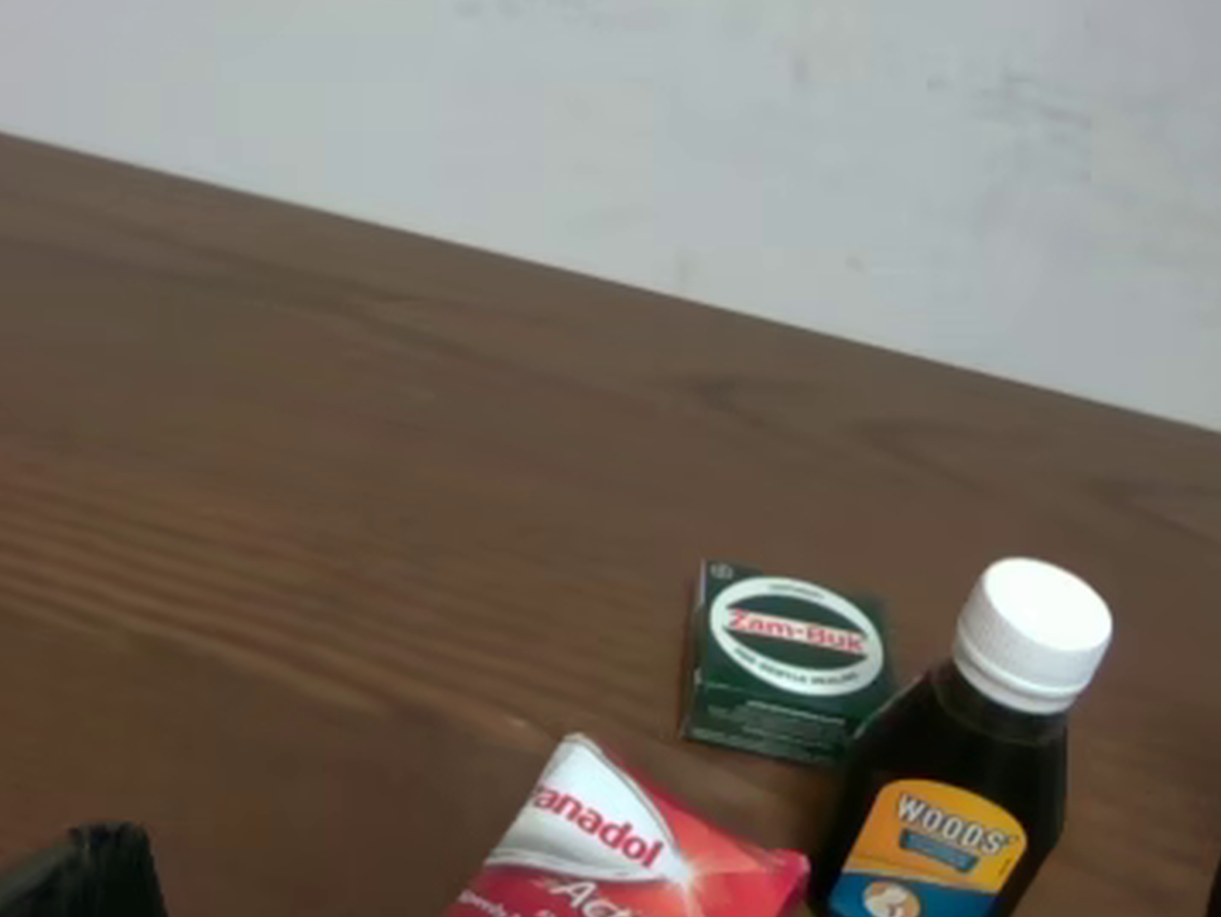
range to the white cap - 0.24 metres.
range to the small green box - 0.33 metres.
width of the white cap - 0.03 metres.
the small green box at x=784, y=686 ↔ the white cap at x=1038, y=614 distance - 0.11 metres.
